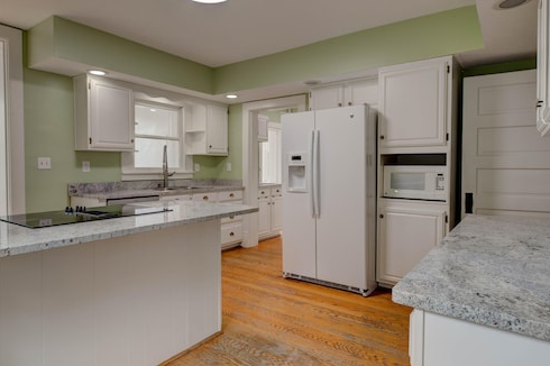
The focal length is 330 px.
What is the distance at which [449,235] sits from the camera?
1.59 meters

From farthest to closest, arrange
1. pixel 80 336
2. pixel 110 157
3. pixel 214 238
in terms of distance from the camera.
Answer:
pixel 110 157, pixel 214 238, pixel 80 336

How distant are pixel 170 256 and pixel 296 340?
105cm

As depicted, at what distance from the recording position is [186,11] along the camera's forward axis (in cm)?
274

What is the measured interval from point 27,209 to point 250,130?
281 cm

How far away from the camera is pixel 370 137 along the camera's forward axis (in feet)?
10.3

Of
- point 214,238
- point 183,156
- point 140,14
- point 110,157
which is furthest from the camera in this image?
point 183,156

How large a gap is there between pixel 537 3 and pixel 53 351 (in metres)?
3.17

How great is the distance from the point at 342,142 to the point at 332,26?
108 centimetres

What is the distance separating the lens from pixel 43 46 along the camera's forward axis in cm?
285

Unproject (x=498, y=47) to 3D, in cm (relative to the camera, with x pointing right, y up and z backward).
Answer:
(182, 110, -273)

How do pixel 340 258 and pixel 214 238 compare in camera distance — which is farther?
pixel 340 258

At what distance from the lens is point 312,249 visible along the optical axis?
338 centimetres

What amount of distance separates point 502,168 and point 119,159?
3889 mm

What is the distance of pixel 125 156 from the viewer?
390cm

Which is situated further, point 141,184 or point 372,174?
point 141,184

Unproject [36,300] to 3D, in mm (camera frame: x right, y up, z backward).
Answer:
(-1049, -514, -1443)

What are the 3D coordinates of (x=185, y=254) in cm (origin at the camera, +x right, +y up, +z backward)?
(-56, -45, -208)

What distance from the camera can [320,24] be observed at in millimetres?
3018

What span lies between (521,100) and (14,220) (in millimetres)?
3610

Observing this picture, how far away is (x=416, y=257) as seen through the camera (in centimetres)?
304

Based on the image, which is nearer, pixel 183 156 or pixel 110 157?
pixel 110 157

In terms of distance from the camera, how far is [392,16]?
2889mm
